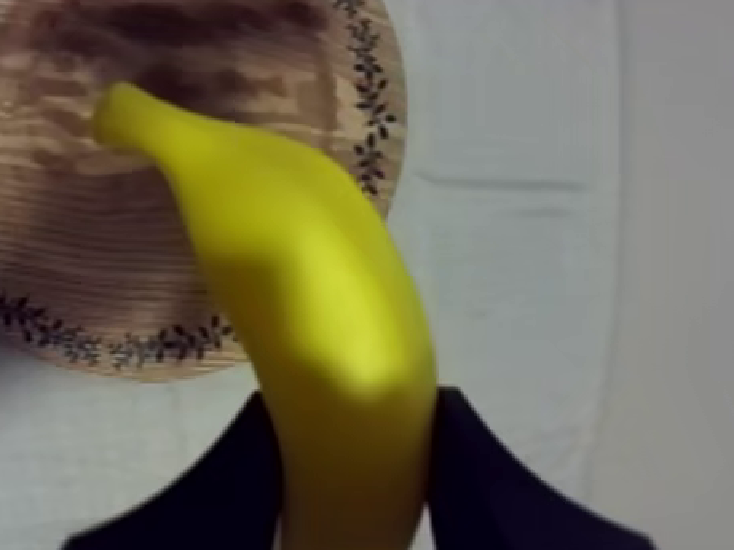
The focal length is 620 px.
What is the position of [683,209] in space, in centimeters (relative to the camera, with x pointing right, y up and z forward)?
(24.8, 5.1, 44.1)

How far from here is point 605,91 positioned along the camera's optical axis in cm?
45.6

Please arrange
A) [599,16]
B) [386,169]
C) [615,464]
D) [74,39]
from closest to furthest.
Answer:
1. [74,39]
2. [386,169]
3. [599,16]
4. [615,464]

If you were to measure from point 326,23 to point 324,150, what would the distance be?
7.8 centimetres

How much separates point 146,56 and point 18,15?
79 mm

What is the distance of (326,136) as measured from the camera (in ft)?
1.195

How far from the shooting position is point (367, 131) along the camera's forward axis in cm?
37.1

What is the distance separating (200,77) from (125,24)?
0.177 feet

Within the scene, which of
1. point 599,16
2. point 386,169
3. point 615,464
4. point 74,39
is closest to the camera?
point 74,39

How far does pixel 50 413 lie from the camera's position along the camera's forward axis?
0.328 metres

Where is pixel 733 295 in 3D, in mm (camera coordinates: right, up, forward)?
(278, -16, 413)

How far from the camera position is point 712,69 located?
1.310ft

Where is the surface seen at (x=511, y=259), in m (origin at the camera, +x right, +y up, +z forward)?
(0.106, 0.012, 0.447)

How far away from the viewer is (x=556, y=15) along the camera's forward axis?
16.67 inches

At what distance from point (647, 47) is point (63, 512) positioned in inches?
21.54

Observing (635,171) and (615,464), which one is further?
(615,464)

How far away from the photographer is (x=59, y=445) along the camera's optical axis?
33.3 centimetres

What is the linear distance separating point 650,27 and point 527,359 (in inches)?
11.37

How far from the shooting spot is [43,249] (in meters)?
0.309

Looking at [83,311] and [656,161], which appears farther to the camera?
[656,161]

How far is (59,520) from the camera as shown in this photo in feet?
1.116

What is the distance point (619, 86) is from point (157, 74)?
1.167 feet

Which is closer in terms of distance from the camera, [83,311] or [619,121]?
[83,311]
